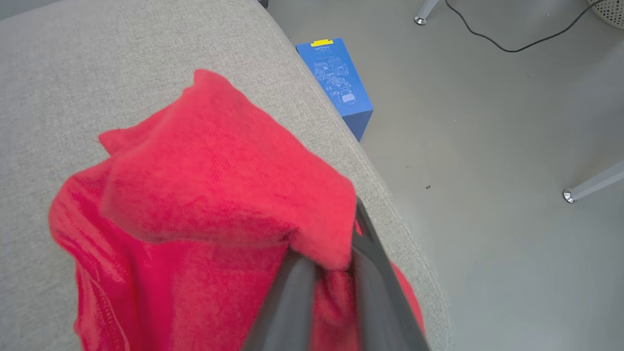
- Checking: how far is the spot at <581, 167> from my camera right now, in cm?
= 99.5
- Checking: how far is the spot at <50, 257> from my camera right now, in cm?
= 17.6
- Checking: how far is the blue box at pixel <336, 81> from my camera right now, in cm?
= 74.9
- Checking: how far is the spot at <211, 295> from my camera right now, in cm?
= 12.8
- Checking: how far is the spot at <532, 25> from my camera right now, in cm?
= 125.1
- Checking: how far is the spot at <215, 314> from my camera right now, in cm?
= 12.7
